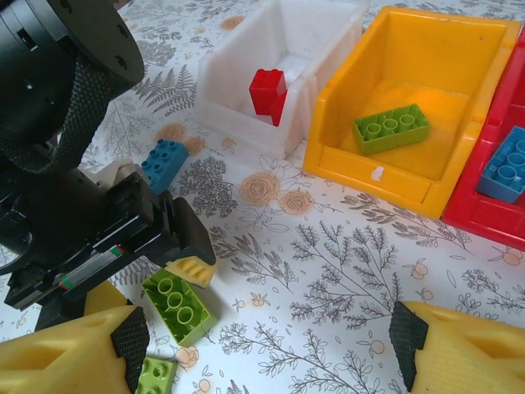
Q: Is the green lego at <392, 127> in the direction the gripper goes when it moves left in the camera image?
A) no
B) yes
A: A) no
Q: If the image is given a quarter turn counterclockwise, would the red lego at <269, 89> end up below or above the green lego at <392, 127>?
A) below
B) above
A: A) below
